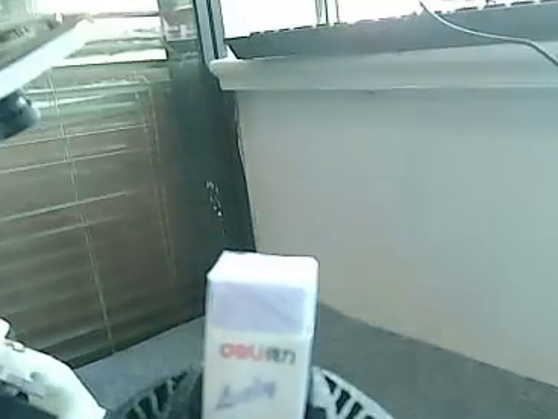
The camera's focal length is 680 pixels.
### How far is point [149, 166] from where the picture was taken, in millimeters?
About 727 mm.

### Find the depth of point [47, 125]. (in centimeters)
About 66.6 cm.

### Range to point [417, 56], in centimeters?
About 51.3 cm.

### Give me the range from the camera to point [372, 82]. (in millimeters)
About 567 mm.

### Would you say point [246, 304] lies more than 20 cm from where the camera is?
No.

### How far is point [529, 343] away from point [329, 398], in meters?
About 0.485 m.

